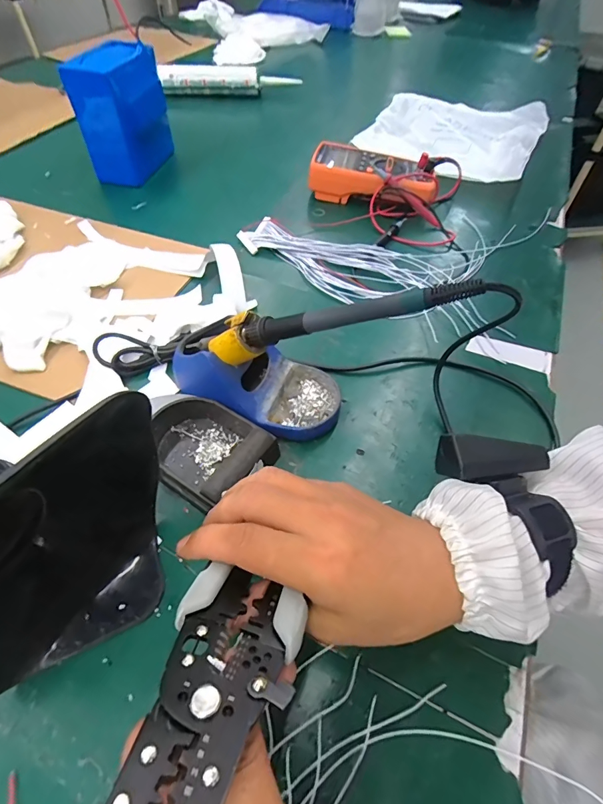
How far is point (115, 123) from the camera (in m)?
0.552
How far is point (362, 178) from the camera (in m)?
0.565
